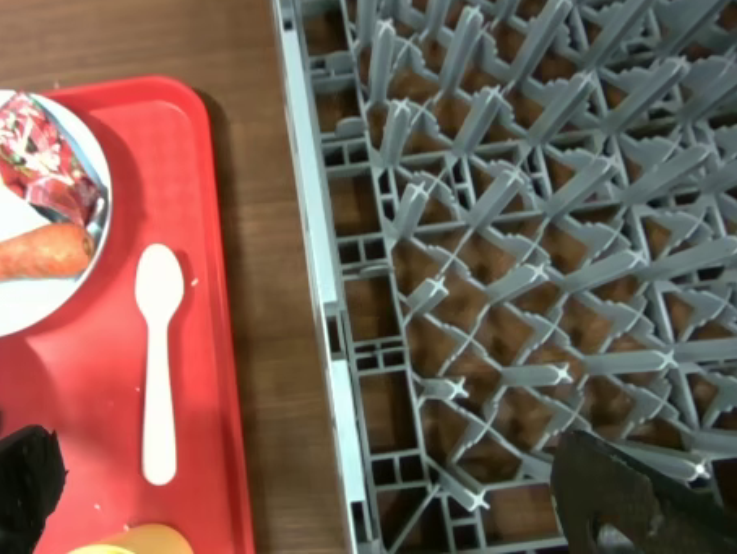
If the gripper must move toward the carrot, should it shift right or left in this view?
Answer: Left
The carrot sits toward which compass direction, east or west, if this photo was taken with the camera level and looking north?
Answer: West
